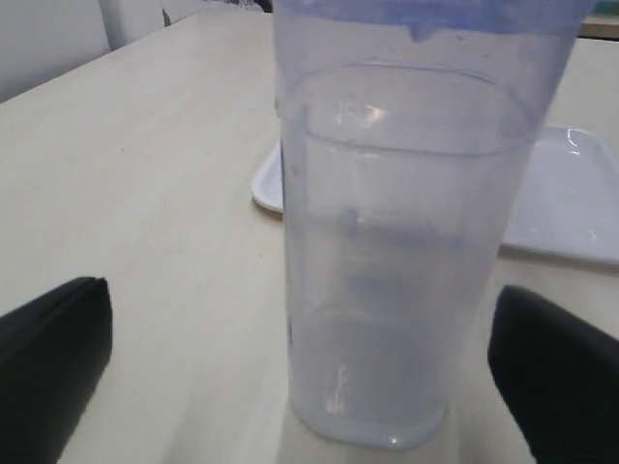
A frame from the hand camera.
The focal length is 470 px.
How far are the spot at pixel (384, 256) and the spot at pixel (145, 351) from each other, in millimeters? Roughly 132 mm in a straight line.
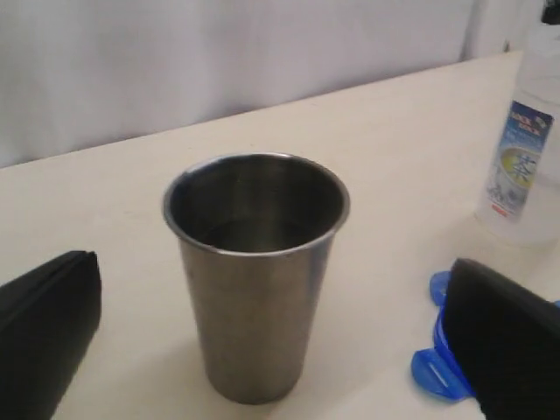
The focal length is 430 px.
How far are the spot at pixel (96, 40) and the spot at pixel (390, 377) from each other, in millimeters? Roughly 411 mm in a straight line.
